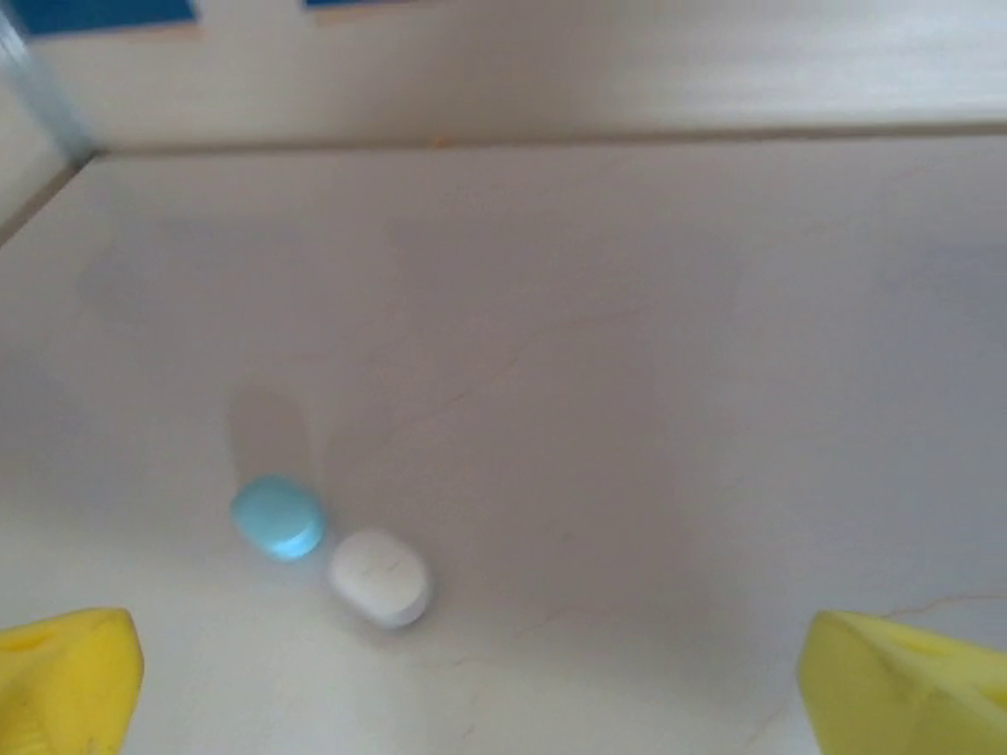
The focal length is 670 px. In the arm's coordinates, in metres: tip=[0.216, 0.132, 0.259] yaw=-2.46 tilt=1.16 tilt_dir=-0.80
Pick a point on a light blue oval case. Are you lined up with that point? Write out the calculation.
Light blue oval case: pixel (277, 513)
Going straight down, the gripper lands: below the picture
Gap right in the picture ≈ -0.160 m
Gap up in the picture ≈ 0.167 m
Picture right, in the arm's axes = (cos(yaw), sin(yaw)) = (cos(-2.46), sin(-2.46)) = (-0.777, -0.630)
Picture up, in the arm's axes = (-sin(yaw), cos(yaw)) = (0.630, -0.777)
Move = gap right × picture right + gap up × picture up = -0.160 × (-0.777, -0.630) + 0.167 × (0.630, -0.777) = (0.230, -0.029) m
Goal = tip + move = (0.216, 0.132) + (0.230, -0.029) = (0.446, 0.103) m
Length of the move = √(0.230² + (-0.029)²) = 0.232 m
Lined up (within 0.02 m)? 0.232 ≥ 0.02, so no
